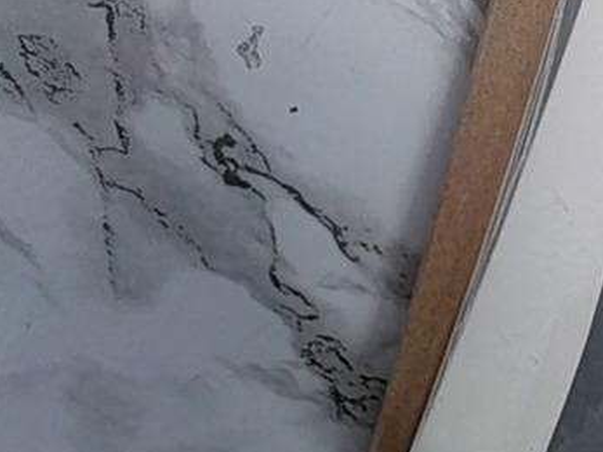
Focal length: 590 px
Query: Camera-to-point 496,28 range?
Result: 0.106 m
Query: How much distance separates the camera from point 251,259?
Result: 0.095 m
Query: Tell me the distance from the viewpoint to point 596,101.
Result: 0.109 m
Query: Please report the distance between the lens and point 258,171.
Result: 0.097 m
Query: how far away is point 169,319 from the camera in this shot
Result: 0.091 m
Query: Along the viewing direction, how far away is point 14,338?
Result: 0.086 m
